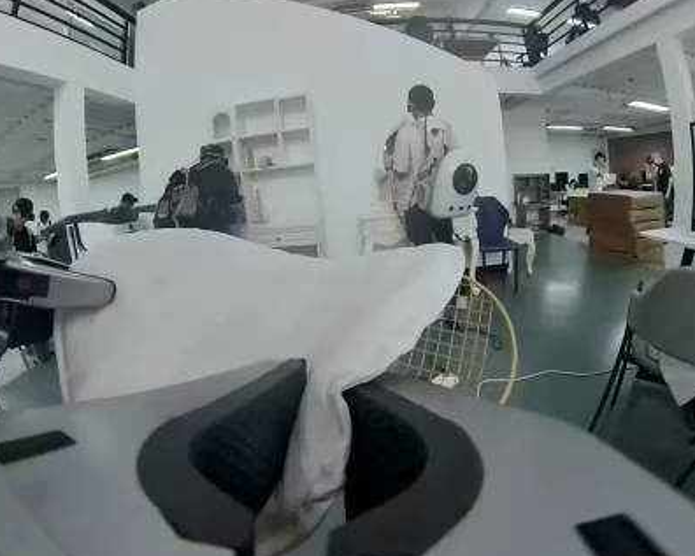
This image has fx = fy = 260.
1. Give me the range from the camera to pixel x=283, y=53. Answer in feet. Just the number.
6.4
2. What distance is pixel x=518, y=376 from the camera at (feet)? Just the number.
4.2
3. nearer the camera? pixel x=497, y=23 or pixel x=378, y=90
pixel x=378, y=90
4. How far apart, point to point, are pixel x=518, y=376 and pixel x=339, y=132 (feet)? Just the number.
7.5
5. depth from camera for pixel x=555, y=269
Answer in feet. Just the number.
8.3
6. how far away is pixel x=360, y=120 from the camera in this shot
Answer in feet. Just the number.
7.2
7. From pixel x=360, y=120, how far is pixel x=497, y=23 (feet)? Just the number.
11.4
